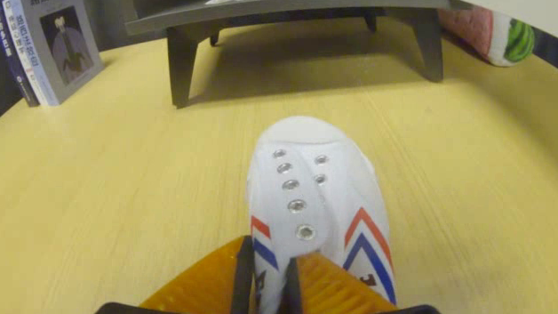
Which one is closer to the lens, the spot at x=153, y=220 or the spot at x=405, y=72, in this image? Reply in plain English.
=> Measured from the camera, the closer of the spot at x=153, y=220 and the spot at x=405, y=72 is the spot at x=153, y=220.
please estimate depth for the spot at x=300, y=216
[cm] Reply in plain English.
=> The spot at x=300, y=216 sits 14.6 cm from the camera.
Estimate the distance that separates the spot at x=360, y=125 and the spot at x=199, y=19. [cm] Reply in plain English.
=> Between the spot at x=360, y=125 and the spot at x=199, y=19, the distance is 20.6 cm.
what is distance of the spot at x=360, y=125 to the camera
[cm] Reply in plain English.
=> From the look of it, the spot at x=360, y=125 is 28.8 cm from the camera.
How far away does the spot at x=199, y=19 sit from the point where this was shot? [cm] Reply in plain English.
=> Looking through the camera, the spot at x=199, y=19 is about 25.1 cm away.
